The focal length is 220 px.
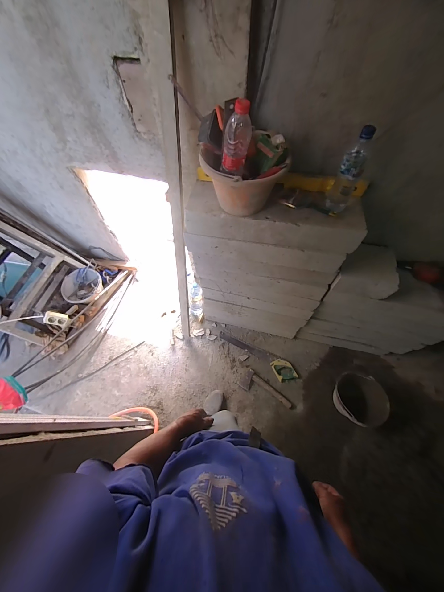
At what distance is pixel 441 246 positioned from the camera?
90.7 cm

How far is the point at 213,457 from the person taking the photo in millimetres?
377

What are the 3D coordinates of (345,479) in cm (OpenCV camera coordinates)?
(61.4, 91.7, 110.0)

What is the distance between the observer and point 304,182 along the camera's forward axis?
0.757 meters

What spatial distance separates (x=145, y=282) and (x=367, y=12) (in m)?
1.598

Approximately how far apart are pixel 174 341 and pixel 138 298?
0.450 meters

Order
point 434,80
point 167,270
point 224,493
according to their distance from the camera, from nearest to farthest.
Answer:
point 224,493
point 434,80
point 167,270

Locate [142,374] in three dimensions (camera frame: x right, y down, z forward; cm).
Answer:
(-48.7, 48.5, 135.8)

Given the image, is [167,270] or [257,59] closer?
[257,59]

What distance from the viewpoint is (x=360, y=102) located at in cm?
56.4

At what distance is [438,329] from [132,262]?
1.843 m

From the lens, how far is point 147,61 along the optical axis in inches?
23.94

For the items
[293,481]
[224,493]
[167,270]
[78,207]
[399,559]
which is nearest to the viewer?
[224,493]

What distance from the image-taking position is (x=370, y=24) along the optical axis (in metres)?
0.464

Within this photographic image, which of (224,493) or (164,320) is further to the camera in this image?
(164,320)

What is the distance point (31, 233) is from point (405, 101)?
1.865 m

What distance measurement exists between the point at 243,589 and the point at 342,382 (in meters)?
1.169

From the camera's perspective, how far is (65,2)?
0.585m

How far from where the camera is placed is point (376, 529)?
0.991 metres

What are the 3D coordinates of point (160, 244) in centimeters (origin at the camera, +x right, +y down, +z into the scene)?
(-48.4, -40.1, 173.6)

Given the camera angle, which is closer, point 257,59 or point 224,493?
point 224,493

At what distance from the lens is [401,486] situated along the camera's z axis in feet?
3.272

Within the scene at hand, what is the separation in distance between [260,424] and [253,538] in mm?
1181
